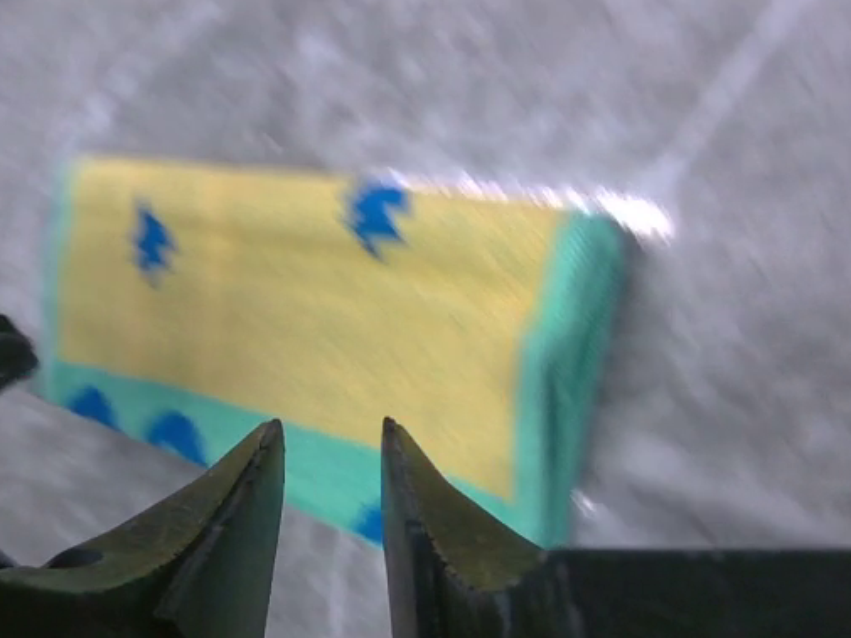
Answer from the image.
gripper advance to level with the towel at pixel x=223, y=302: 4.0 in
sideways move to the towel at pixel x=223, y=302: 1.8 in left
